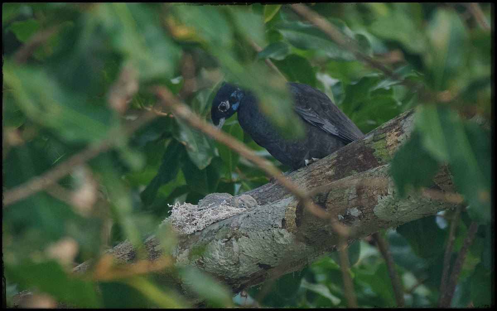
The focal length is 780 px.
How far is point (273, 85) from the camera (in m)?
1.00
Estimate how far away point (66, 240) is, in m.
1.00
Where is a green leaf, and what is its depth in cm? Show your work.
Pixel: (469, 163)
Edges: (455, 112), (486, 223)
Size in the image = √((486 - 455)² + (223 - 112)²) = 115 px
Physical size ≈ 15.1 cm
Depth = focal length × physical size / size in the image = 780 × 15.1 / 115 = 102.4 cm
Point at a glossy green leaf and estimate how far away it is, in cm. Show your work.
Pixel: (55, 284)
Edges: (8, 267), (97, 299)
Size in the image = √((97 - 8)² + (299 - 267)²) = 95 px
Physical size ≈ 11.8 cm
Depth = focal length × physical size / size in the image = 780 × 11.8 / 95 = 96.9 cm
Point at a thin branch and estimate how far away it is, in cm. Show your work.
Pixel: (271, 170)
Edges: (157, 85), (355, 301)
Size in the image = √((355 - 157)² + (301 - 85)²) = 293 px
Physical size ≈ 37.6 cm
Depth = focal length × physical size / size in the image = 780 × 37.6 / 293 = 100.1 cm
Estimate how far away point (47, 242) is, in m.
1.00
